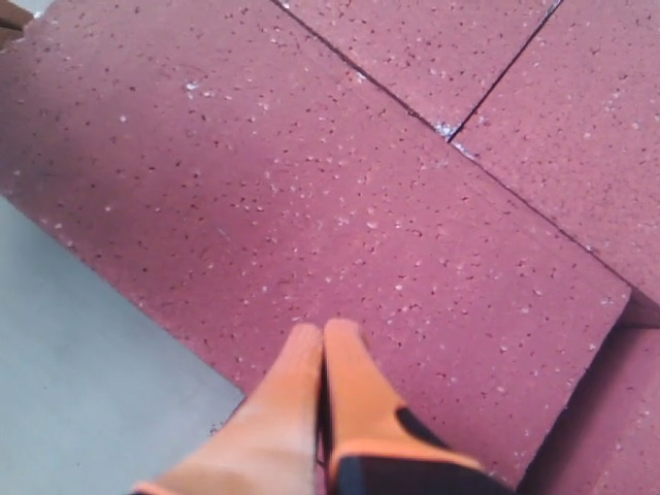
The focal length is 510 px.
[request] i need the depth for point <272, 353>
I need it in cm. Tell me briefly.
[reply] It's roughly 17.6 cm from the lens.
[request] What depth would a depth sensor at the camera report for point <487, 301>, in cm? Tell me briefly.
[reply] Around 18.8 cm.
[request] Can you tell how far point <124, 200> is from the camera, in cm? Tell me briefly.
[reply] The camera is 17.8 cm from point <124, 200>.
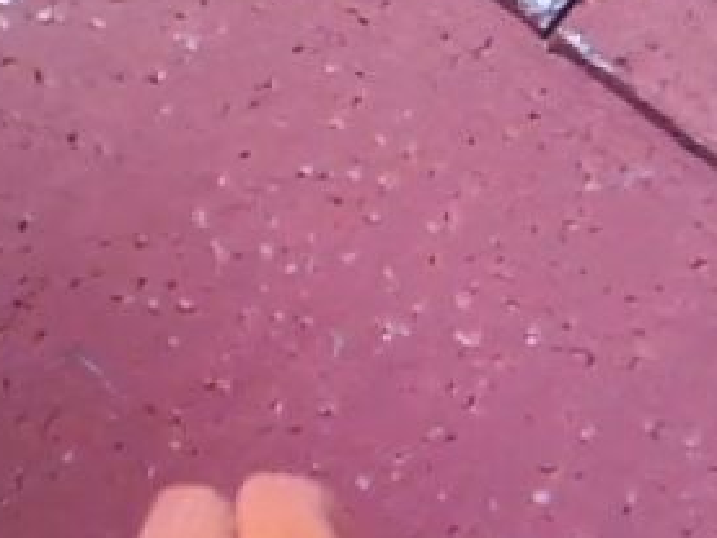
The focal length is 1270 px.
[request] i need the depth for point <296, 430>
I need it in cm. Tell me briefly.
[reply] It's roughly 18.0 cm from the lens.
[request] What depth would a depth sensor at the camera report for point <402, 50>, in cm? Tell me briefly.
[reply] Around 19.5 cm.
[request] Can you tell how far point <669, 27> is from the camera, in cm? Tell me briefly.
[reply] The camera is 20.4 cm from point <669, 27>.
